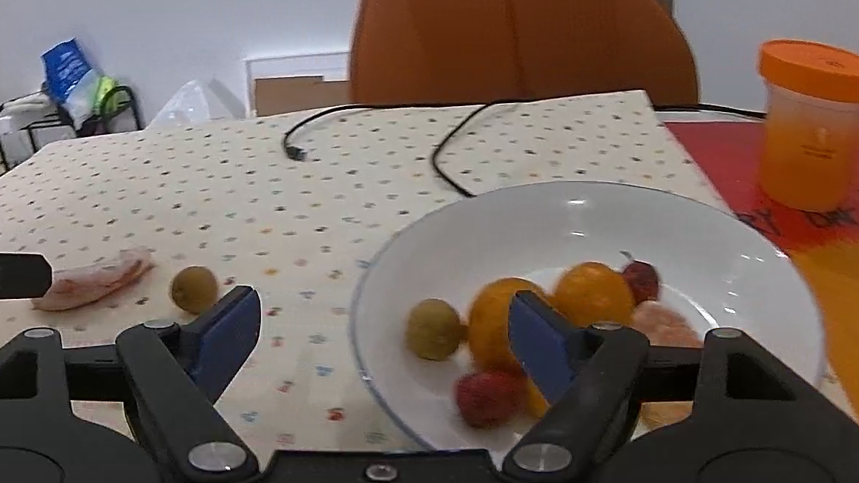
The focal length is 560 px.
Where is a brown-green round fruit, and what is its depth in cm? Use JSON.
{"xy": [433, 323], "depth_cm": 22.5}
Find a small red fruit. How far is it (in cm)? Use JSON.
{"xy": [491, 400], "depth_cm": 19.3}
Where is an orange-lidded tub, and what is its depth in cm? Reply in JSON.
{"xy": [825, 88], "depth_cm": 27.3}
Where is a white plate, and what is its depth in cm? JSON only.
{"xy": [722, 272], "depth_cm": 23.7}
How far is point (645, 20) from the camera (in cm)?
66.6
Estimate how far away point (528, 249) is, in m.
0.291
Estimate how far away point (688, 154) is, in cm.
39.9
